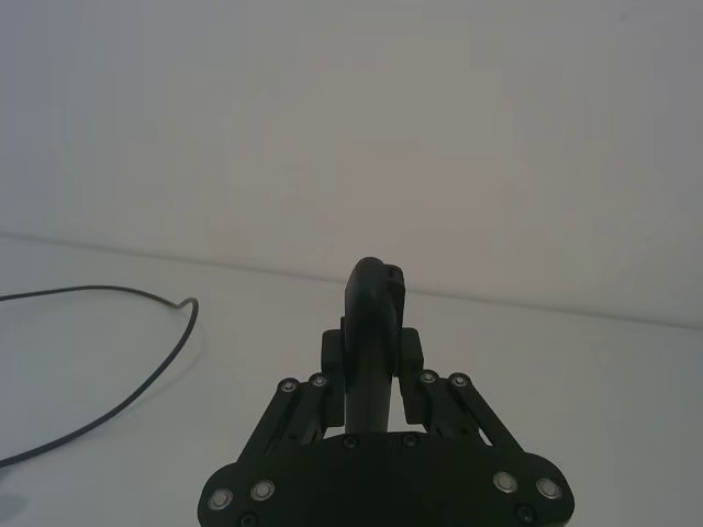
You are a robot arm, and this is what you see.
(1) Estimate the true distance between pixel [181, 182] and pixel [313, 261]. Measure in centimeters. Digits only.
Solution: 20.1
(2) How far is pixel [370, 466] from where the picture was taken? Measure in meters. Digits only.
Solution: 0.106
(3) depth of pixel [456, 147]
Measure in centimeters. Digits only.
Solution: 46.0
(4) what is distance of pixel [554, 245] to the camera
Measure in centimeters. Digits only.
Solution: 48.4
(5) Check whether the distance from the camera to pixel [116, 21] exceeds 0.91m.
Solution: nope
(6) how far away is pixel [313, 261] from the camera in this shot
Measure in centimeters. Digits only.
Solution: 56.6
